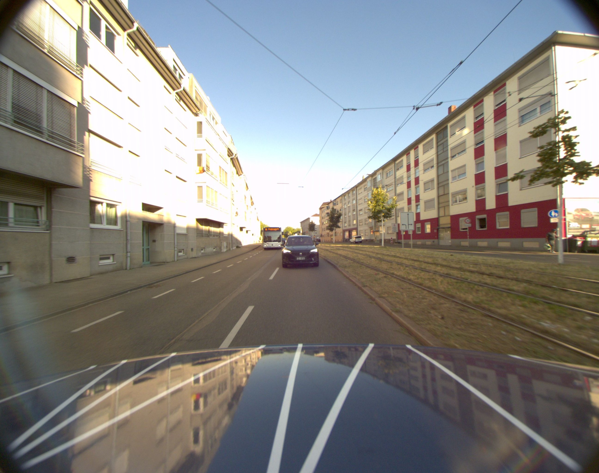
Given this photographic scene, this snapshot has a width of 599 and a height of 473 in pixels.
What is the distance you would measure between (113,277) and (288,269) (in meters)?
7.66

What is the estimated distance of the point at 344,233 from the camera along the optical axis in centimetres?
6864

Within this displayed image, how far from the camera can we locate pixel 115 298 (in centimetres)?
611

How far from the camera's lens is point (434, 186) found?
94.4 ft

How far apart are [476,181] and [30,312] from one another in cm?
3141

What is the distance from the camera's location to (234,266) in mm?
12679

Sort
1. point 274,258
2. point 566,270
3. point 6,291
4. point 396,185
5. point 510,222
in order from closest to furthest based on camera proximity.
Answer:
point 6,291, point 566,270, point 274,258, point 510,222, point 396,185

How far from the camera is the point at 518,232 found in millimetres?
18455

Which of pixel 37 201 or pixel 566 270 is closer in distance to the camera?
pixel 37 201

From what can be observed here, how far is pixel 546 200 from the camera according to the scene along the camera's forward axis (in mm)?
16355

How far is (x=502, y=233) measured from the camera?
19755 millimetres

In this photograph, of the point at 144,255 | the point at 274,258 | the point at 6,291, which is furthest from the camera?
the point at 274,258

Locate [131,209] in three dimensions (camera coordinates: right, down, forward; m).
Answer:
(-8.60, -1.49, 10.69)

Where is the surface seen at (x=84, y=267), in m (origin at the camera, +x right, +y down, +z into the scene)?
(-8.53, 1.12, 8.29)

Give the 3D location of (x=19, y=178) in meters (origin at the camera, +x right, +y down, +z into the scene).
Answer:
(-7.68, -1.65, 5.75)

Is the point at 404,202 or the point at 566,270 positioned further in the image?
the point at 404,202

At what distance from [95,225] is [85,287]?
350 centimetres

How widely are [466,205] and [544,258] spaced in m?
12.9

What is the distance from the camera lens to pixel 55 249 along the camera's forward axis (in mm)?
7356

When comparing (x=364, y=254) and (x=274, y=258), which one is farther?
(x=274, y=258)

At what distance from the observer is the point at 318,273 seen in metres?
8.98

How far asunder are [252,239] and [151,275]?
50.7 meters

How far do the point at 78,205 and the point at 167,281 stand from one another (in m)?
4.38
